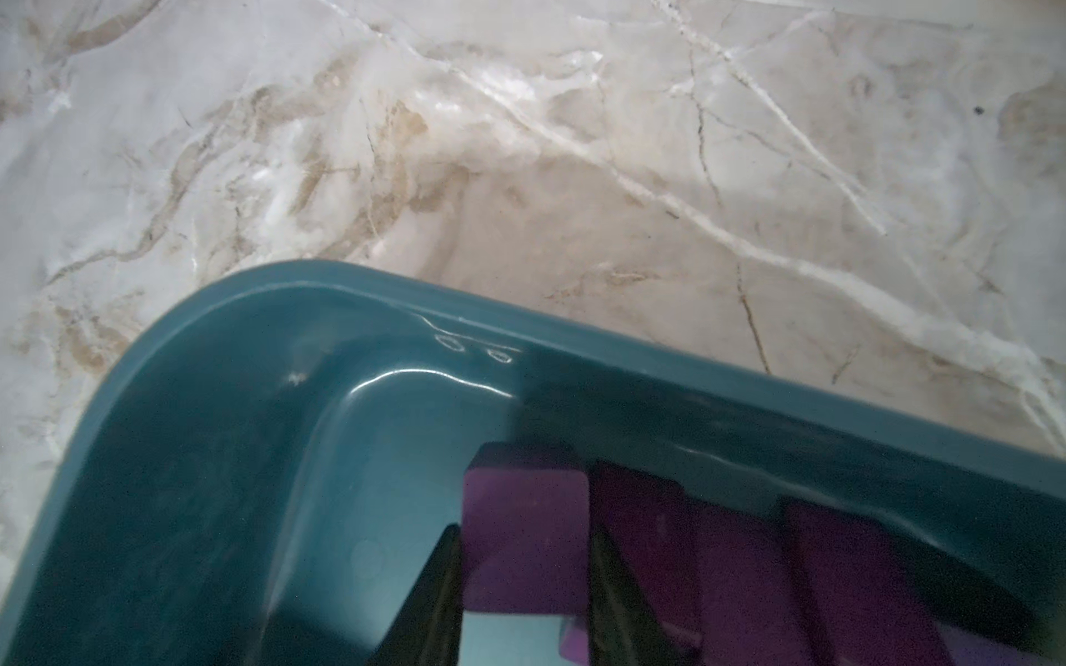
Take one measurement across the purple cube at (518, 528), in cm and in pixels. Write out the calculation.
Actual size ≈ 3.1 cm
Opposite edges: (460, 526), (589, 531)
Size in the image = sqrt((589 - 460)^2 + (531 - 526)^2) = 129 px
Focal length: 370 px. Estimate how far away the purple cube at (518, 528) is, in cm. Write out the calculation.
Distance = focal length * actual size / size in the image = 370 * 3.1 / 129 = 8.9 cm
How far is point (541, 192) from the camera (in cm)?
14.4
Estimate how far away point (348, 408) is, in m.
0.136
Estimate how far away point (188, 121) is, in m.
0.166
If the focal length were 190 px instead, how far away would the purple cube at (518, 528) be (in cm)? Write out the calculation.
Distance = focal length * actual size / size in the image = 190 * 3.1 / 129 = 4.6 cm
